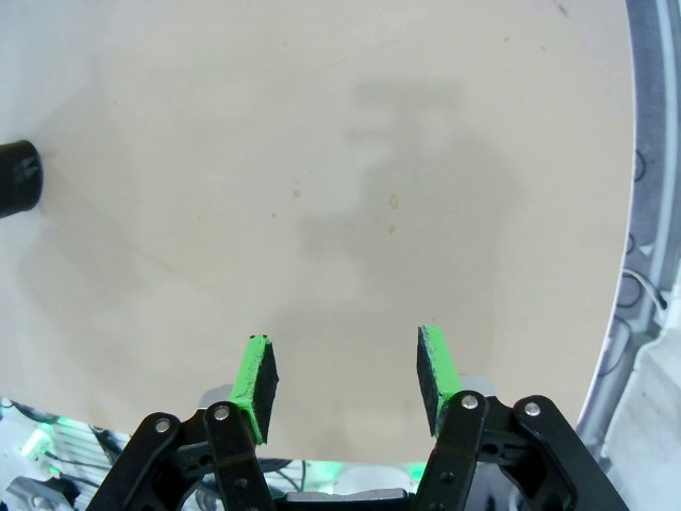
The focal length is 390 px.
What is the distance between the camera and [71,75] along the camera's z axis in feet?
0.917

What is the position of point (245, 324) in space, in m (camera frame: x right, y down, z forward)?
(-0.089, 0.057, 0.347)

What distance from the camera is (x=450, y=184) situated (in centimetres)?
29.5

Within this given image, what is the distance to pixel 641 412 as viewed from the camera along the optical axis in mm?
1124

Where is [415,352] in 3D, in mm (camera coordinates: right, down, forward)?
(69, 83, 346)

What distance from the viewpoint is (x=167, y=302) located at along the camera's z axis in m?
0.347

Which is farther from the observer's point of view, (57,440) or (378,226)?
(57,440)

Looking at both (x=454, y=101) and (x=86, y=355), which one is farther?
(x=86, y=355)

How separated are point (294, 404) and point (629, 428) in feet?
5.166

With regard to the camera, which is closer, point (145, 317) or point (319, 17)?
point (319, 17)

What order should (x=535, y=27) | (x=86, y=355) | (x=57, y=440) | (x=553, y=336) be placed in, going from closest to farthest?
(x=535, y=27) < (x=553, y=336) < (x=86, y=355) < (x=57, y=440)

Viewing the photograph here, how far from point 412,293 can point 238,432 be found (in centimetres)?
25.1

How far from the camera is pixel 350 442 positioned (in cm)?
38.9

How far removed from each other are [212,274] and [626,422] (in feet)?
5.605

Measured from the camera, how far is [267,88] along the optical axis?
0.280 m

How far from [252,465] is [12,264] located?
18.61 inches

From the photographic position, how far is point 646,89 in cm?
89.6

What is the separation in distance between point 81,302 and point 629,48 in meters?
0.609

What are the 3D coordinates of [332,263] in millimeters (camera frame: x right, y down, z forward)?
(-7, 0, 323)

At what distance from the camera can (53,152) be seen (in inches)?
12.03

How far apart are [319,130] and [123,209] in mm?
197

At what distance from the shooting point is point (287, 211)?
311mm

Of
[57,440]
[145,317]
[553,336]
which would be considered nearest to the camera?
[553,336]
